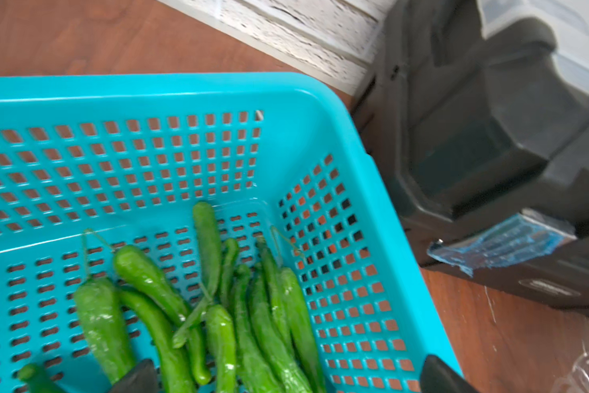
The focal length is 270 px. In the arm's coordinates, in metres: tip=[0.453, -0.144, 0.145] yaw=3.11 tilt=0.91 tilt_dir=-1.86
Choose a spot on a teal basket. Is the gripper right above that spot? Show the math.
Teal basket: at (163, 87)
Where the gripper would land: (250, 350)
Error right in the picture ≈ -0.065 m
Error up in the picture ≈ 0.122 m
Picture right, in the arm's axes = (cos(yaw), sin(yaw)) = (cos(3.11), sin(3.11)) = (-1.000, 0.032)
Picture up, in the arm's axes = (-sin(yaw), cos(yaw)) = (-0.032, -1.000)
Move = error right × picture right + error up × picture up = -0.065 × (-1.000, 0.032) + 0.122 × (-0.032, -1.000) = (0.061, -0.124) m
Goal = tip + move = (0.453, -0.144) + (0.061, -0.124) = (0.514, -0.268) m
Distance to move = √(0.061² + (-0.124)²) = 0.138 m
Lined up (within 0.02 m)? 0.138 ≥ 0.02, so no
